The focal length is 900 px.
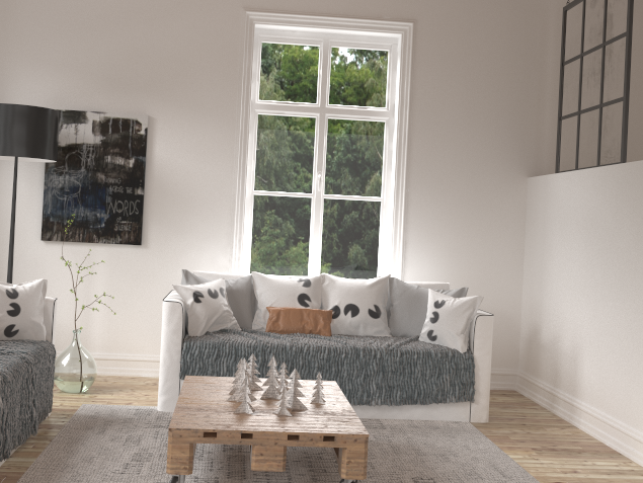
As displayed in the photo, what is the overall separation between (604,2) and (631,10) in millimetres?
425

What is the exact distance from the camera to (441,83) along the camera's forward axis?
6426mm

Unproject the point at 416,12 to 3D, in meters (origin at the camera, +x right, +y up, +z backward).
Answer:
(0.68, 1.64, -6.40)

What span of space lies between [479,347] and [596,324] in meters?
0.68

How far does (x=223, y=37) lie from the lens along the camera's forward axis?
20.6 ft

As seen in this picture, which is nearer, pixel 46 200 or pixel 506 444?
pixel 506 444

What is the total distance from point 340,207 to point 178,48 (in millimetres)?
1623

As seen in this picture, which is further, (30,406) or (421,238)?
(421,238)

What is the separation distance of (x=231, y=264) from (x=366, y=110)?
1495 millimetres

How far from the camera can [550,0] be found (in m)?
6.49

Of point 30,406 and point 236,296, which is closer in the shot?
point 30,406

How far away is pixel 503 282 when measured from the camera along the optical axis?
650cm

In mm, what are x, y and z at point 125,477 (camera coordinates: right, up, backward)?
(-829, -994, -3809)

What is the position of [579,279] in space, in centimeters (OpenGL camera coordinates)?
(156, -23, -546)

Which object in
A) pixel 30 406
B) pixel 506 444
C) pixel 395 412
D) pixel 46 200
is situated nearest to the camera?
pixel 30 406

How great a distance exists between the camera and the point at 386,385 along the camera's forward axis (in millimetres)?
5226

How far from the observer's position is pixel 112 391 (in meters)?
5.67

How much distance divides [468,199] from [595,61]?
4.42 feet

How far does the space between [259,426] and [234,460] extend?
0.69 m

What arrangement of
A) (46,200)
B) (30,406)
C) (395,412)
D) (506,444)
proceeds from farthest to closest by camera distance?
(46,200), (395,412), (506,444), (30,406)

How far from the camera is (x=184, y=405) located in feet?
12.8

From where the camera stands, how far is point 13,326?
15.2 ft

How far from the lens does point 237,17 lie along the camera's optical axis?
20.6ft
